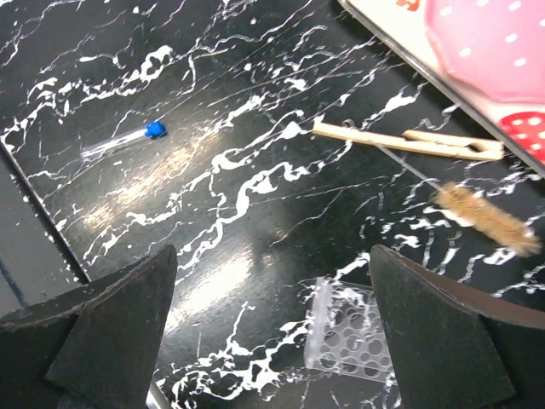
Where should a highlight box go to cover the strawberry-print tray at x=502, y=100, left or right?
[a] right
[b] left
=> a
Suppose the planner flips the frame vertically. Which side, right or left, holds the blue-capped tube?
[a] right
[b] left
=> b
If the robot's rightward approach in the camera view was meant to end in line with the blue-capped tube, which error did it make, overshot or stopped short?
[a] overshot
[b] stopped short
=> a
